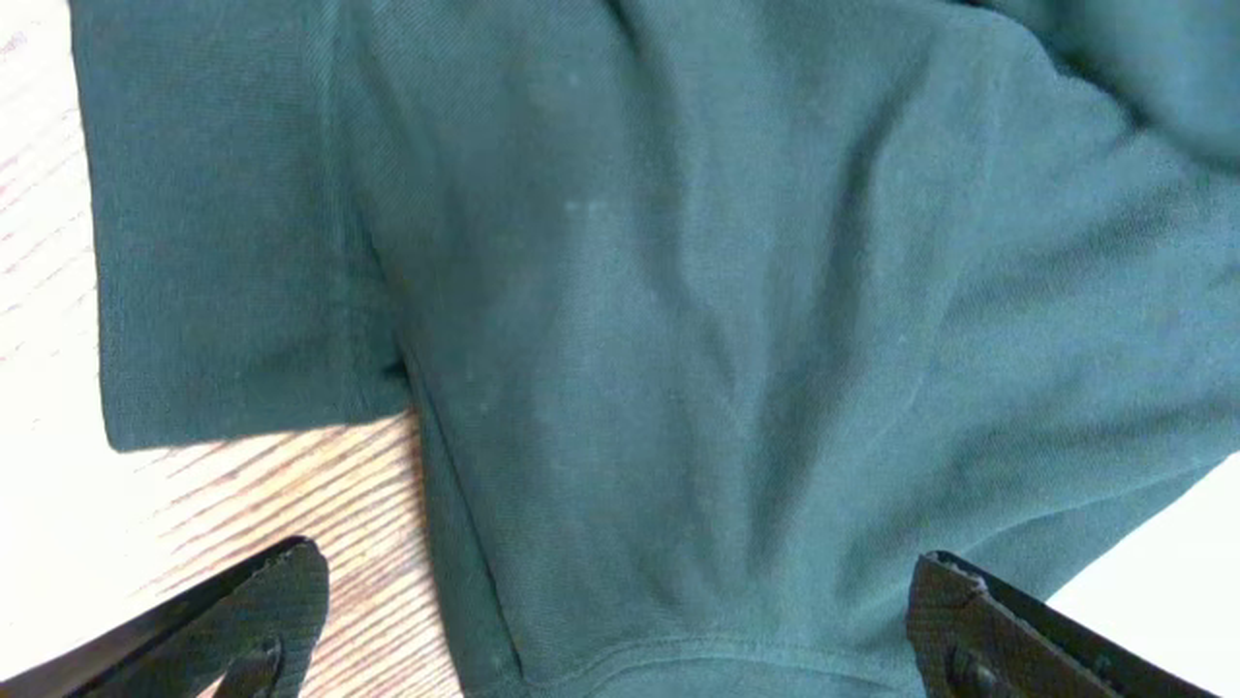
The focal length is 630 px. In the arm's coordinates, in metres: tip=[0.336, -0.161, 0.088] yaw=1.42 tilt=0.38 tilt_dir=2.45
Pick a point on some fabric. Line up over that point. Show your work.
Fabric: at (781, 264)
Going straight down, the gripper lands at: (554, 419)
Offset right in the picture: about 0.071 m
Offset up in the picture: about 0.047 m
Picture right, in the arm's axes = (cos(yaw), sin(yaw)) = (cos(1.42), sin(1.42)) = (0.150, 0.989)
Picture up, in the arm's axes = (-sin(yaw), cos(yaw)) = (-0.989, 0.150)
Move = offset right * picture right + offset up * picture up = 0.071 * (0.150, 0.989) + 0.047 * (-0.989, 0.150) = (-0.036, 0.077) m
New position = tip + move = (0.336, -0.161) + (-0.036, 0.077) = (0.300, -0.084) m
Distance to move = sqrt((-0.036)^2 + 0.077^2) = 0.085 m
Already lined up (within 0.02 m)? 0.085 >= 0.02, so no
